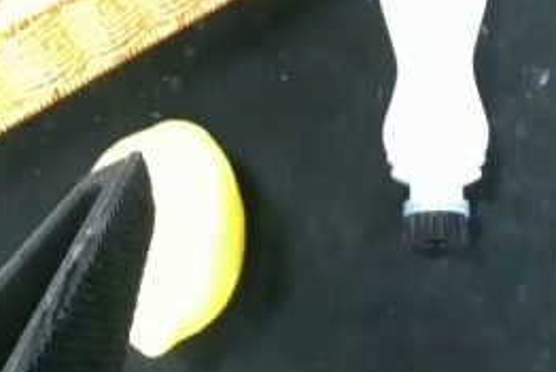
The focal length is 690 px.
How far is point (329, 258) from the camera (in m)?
0.295
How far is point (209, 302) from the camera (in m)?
0.255
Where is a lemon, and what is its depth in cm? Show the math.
Location: (189, 234)
Opposite edges: (156, 127), (199, 330)
Apparent span = √((199 − 156)² + (330 − 127)²) = 208 px
Actual span ≈ 8.0 cm
Distance = focal length × actual span ÷ apparent span = 690 × 8.0 ÷ 208 = 26.5 cm
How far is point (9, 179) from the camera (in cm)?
30.1
